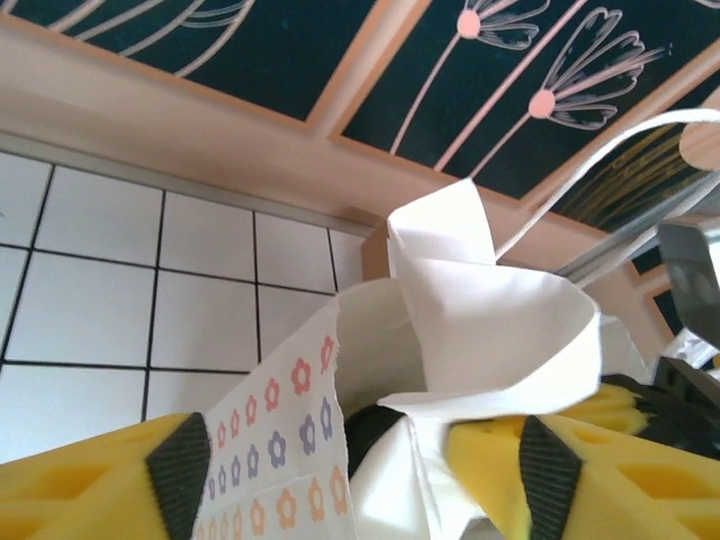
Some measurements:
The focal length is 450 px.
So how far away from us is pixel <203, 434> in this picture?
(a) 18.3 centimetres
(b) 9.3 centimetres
b
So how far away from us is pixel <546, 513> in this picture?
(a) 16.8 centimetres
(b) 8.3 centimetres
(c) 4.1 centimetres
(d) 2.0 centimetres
b
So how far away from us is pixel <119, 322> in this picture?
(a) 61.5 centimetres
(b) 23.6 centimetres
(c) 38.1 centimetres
c
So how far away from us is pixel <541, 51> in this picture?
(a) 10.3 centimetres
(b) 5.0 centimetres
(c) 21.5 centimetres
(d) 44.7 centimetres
d
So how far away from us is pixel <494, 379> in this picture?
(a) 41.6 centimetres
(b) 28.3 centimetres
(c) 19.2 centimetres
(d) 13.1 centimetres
d
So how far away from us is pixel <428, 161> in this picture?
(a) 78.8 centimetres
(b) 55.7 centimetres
b
